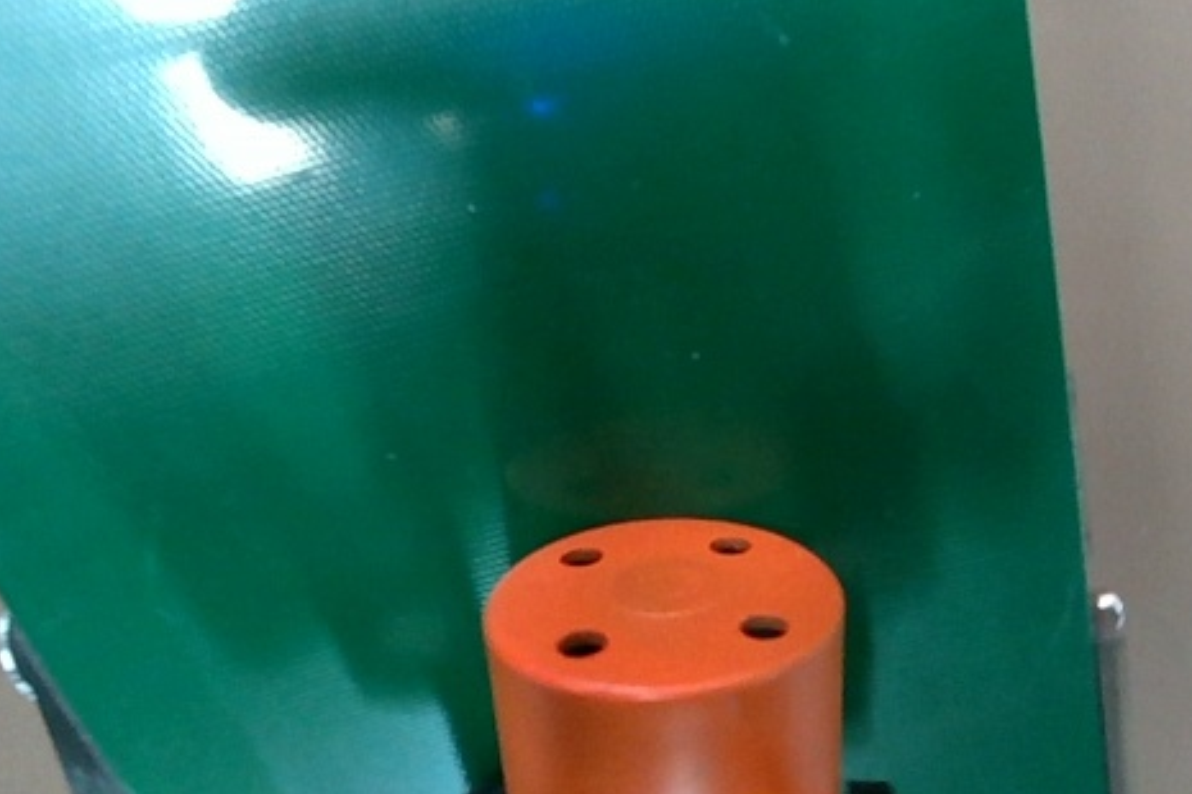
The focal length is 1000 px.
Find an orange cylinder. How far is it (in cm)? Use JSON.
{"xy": [662, 651], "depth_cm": 11.3}
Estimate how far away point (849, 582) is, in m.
0.15
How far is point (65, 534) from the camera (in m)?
0.13
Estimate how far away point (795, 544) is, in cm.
13.7
